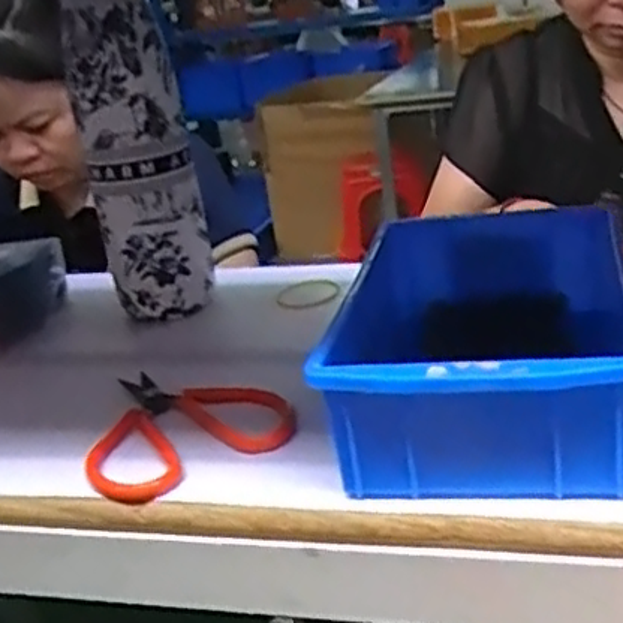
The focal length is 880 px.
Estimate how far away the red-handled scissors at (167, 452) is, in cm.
44.4
